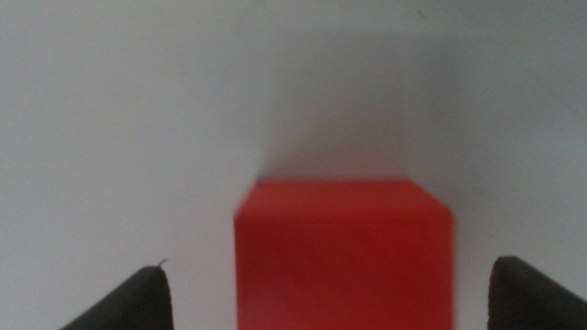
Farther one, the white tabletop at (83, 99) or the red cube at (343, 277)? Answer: the white tabletop
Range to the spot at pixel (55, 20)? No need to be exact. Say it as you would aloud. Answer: sixteen centimetres
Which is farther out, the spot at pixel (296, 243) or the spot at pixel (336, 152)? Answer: the spot at pixel (336, 152)
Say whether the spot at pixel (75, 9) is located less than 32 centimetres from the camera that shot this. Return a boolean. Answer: true
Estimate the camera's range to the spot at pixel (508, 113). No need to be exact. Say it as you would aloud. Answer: sixteen centimetres
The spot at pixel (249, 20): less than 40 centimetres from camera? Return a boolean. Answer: true
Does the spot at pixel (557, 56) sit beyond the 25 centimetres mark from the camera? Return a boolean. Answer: false
